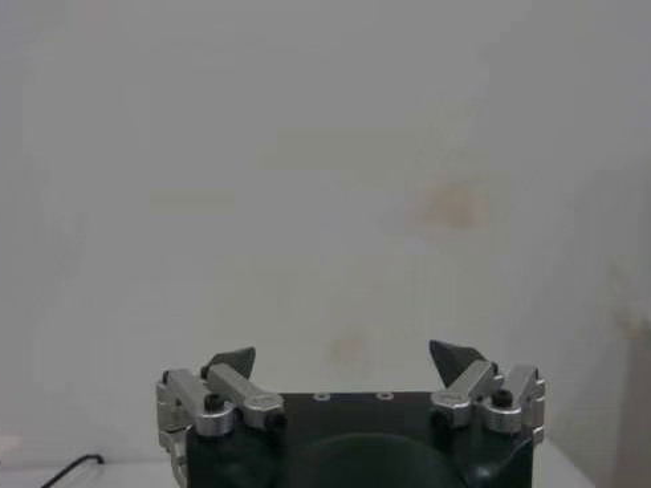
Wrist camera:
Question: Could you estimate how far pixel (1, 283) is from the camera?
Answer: I'd estimate 588 millimeters.

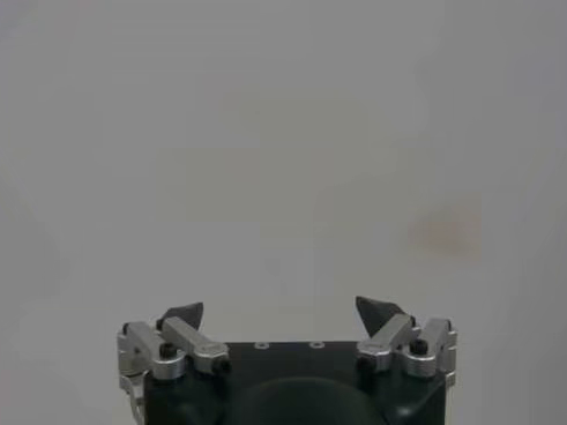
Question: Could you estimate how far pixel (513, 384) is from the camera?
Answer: I'd estimate 487 millimeters.

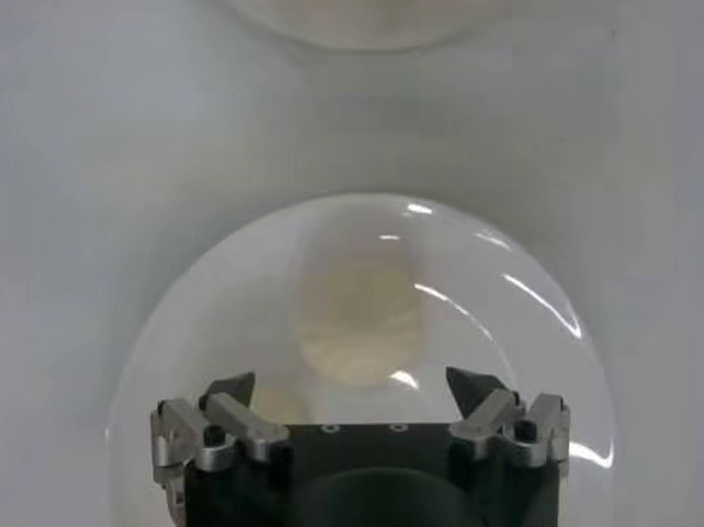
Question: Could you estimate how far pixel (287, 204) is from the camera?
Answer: I'd estimate 308 millimeters.

